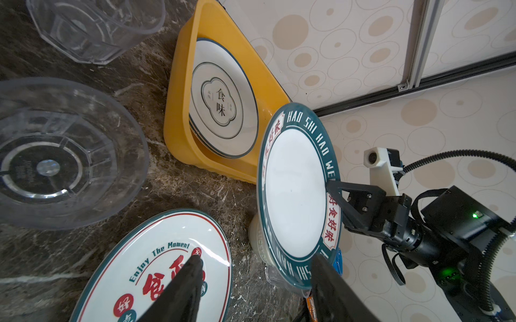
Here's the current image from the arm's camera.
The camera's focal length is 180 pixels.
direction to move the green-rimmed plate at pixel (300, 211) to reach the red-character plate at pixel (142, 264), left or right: left
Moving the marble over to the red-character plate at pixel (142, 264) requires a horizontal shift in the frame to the right.
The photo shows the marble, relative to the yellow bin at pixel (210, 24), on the left.
